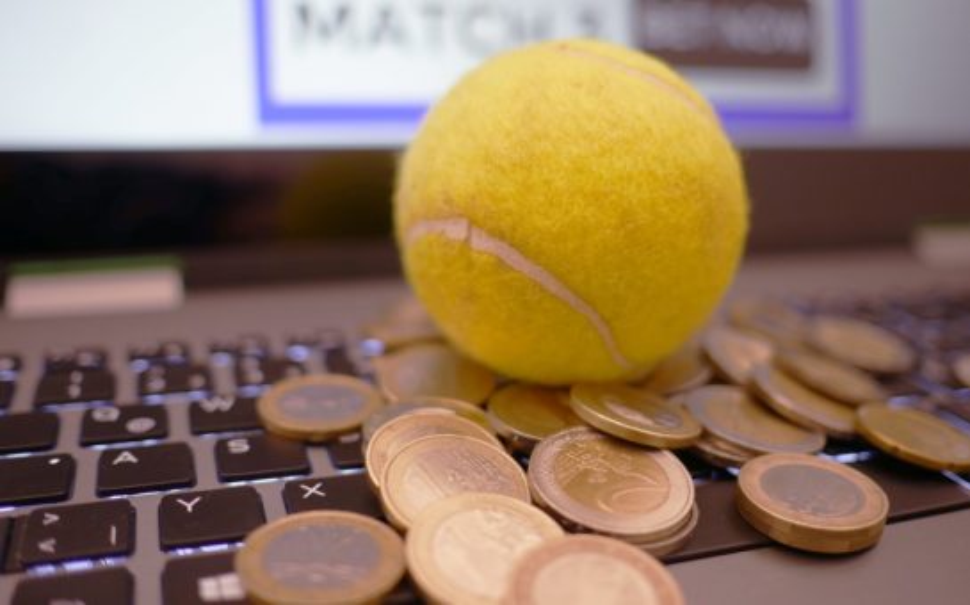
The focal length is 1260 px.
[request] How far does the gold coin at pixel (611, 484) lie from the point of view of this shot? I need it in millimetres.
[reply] I'd estimate 204mm.
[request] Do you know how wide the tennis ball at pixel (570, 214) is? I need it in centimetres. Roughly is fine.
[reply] Looks like 6cm.
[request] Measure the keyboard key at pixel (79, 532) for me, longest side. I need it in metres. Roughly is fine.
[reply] Somewhere around 0.02m.
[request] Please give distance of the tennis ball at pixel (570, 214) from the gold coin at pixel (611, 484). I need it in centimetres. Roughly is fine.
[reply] Straight line: 5cm.
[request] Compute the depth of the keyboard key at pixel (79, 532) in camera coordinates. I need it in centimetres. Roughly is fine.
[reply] Depth: 19cm.
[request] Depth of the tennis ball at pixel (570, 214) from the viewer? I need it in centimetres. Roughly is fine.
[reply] 21cm from the camera.
